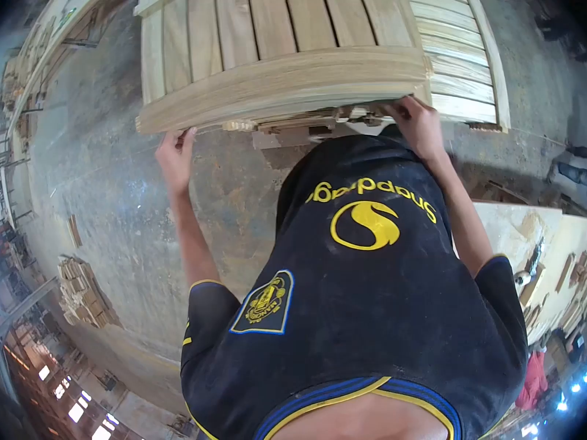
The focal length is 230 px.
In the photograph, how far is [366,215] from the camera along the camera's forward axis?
0.237 meters

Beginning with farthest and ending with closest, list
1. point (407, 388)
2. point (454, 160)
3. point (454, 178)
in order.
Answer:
point (454, 160) → point (454, 178) → point (407, 388)

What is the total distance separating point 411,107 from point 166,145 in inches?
17.69

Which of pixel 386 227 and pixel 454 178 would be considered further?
pixel 454 178

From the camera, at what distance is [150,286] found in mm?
2029

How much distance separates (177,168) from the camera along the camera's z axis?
15.17 inches

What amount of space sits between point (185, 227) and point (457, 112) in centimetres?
64.9

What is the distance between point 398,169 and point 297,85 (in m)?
0.190

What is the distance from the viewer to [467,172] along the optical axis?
3.848ft

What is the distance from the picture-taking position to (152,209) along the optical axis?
168.8cm

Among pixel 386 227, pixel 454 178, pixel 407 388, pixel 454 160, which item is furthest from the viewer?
pixel 454 160

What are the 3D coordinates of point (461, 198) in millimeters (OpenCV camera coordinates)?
(286, -37, 305)

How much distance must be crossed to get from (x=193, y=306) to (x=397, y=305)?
282 millimetres

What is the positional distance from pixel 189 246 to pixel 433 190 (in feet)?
1.483

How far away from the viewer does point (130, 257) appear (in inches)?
76.27

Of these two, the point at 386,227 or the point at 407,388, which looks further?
the point at 386,227

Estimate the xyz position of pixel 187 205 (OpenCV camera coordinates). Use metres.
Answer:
(-0.208, -0.028, 0.409)

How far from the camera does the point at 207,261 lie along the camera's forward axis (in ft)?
1.368

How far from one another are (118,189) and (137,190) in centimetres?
28.5

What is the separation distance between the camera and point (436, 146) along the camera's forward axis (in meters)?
0.308

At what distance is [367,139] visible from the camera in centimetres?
38.4

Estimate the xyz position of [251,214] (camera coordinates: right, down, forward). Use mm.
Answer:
(-291, -40, 1548)
